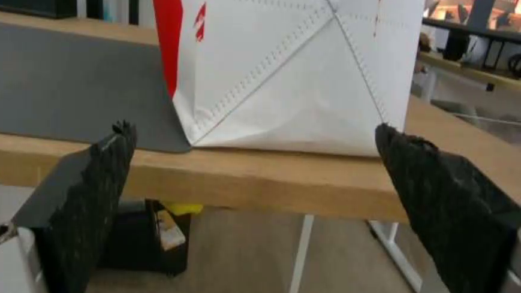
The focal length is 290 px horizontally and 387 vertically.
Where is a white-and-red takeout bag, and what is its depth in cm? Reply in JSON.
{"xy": [288, 18], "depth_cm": 22.6}
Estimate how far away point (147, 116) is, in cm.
28.3
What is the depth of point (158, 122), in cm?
27.5
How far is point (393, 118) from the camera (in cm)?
25.7
